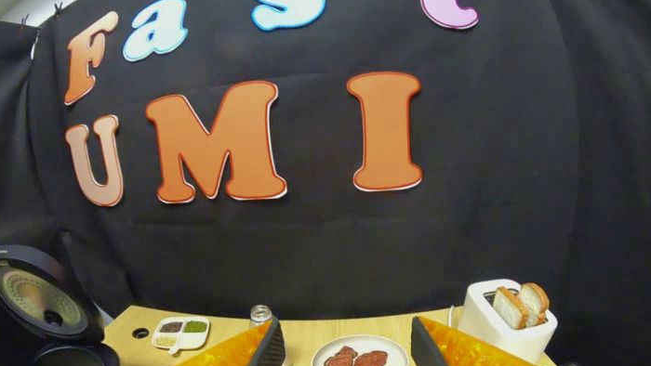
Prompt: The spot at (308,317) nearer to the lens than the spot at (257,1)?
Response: no

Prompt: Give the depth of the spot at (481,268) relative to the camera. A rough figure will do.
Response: 28 in

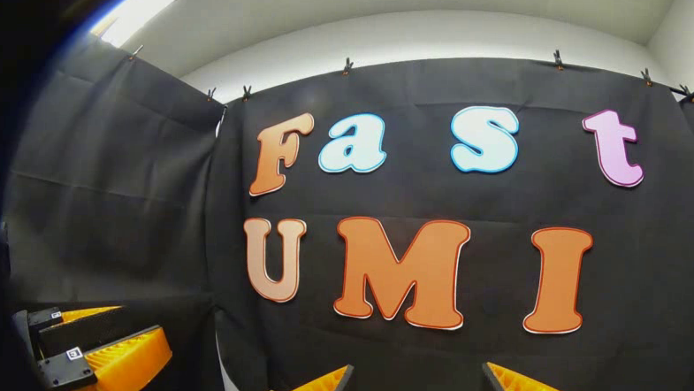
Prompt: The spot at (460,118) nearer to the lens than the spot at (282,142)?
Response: yes

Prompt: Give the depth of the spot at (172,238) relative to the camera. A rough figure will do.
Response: 39 in

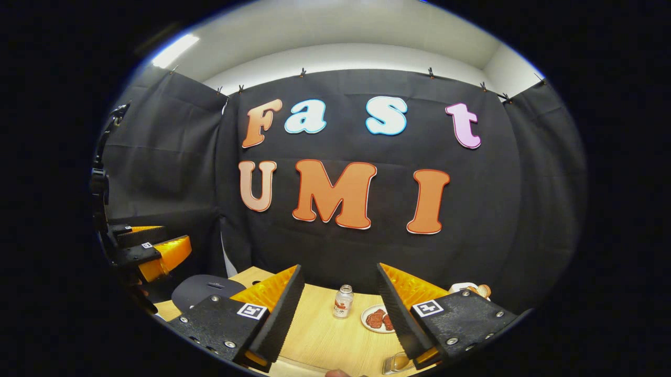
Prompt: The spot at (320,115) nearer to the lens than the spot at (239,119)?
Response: yes

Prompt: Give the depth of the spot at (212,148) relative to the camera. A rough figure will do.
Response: 37 in

